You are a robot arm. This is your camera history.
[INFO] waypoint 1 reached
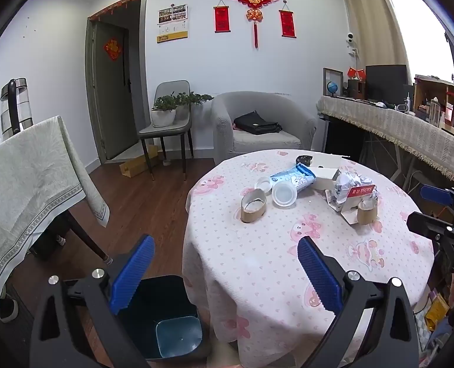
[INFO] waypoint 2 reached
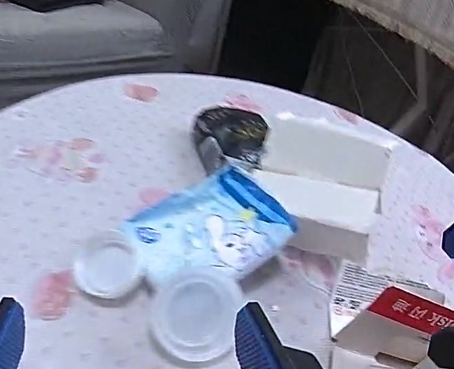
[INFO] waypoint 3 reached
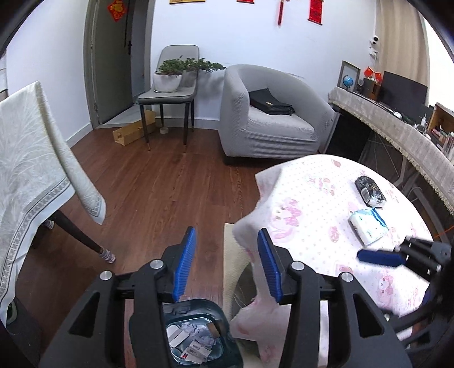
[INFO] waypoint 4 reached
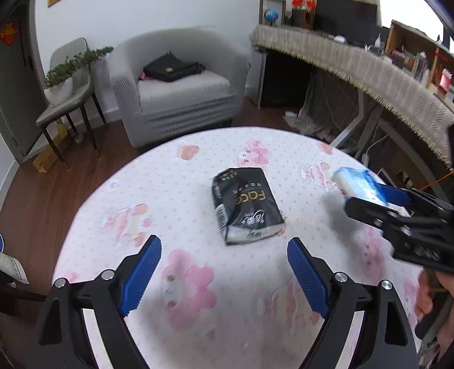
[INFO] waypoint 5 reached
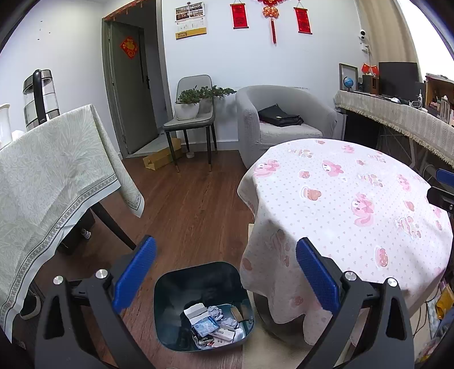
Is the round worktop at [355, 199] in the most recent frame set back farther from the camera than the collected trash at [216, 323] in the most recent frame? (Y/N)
N
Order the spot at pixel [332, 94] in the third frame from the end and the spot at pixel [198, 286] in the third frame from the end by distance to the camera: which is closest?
the spot at pixel [198, 286] in the third frame from the end
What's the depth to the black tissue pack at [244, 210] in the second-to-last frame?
0.5 feet
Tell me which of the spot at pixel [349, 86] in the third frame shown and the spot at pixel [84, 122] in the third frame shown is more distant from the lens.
the spot at pixel [84, 122] in the third frame shown
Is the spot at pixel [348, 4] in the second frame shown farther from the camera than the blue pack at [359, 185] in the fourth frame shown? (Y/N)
Y
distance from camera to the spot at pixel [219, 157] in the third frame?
4.1 feet
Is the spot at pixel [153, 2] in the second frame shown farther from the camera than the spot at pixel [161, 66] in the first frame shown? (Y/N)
N
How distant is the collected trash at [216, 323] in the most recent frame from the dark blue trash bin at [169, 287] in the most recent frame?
0.7 feet
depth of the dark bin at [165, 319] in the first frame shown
1.6 feet
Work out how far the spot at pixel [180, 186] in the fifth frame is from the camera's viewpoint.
4.3 feet
